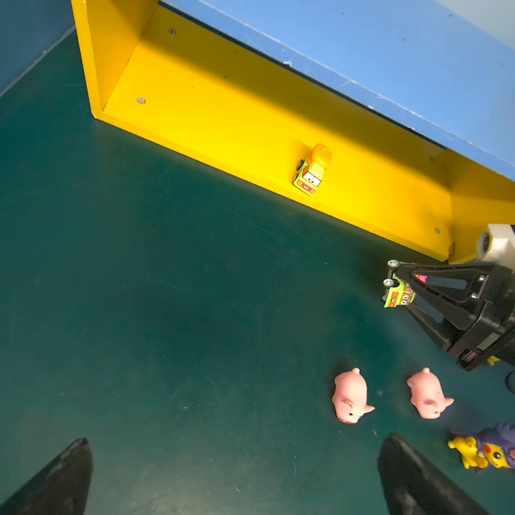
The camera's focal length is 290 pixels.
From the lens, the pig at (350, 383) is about 11 in away.
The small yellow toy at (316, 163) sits 13 in from the camera.
